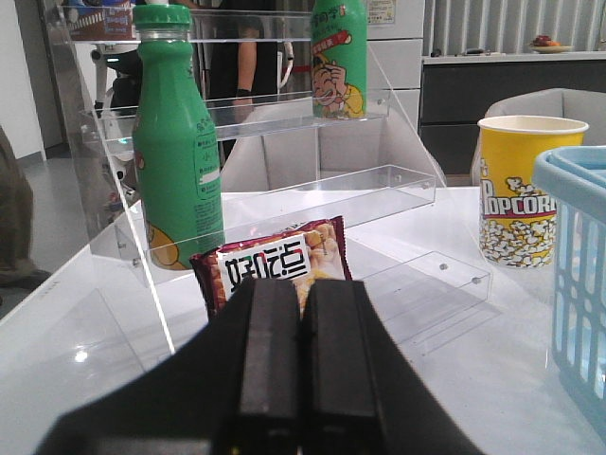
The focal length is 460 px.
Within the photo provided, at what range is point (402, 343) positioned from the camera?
44.8cm

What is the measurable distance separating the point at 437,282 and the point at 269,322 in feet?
1.660

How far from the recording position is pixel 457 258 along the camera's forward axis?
0.622 m

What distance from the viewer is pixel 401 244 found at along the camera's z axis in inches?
26.62

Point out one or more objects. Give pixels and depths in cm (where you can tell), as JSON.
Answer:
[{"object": "clear acrylic shelf", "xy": [312, 190]}, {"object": "maroon-edged cracker pack", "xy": [275, 270], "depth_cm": 37.4}, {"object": "green bottle", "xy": [175, 152], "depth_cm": 35.5}, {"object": "popcorn cup", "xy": [525, 190]}]

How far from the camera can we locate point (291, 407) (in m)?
0.070

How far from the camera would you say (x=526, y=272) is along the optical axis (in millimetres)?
582

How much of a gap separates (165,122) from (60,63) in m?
0.167

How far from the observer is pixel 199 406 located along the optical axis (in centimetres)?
6.4

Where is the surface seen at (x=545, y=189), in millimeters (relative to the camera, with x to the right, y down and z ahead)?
(173, -12, 333)

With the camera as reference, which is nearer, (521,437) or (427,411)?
(427,411)

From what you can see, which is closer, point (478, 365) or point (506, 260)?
point (478, 365)

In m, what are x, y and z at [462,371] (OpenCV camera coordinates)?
(0.139, 0.144, 0.410)

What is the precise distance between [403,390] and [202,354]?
0.033 meters

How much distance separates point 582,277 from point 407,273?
10.33 inches

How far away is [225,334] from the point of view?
0.084 meters

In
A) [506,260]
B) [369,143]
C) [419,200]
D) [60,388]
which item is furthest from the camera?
[369,143]

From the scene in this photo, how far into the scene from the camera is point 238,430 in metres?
0.068
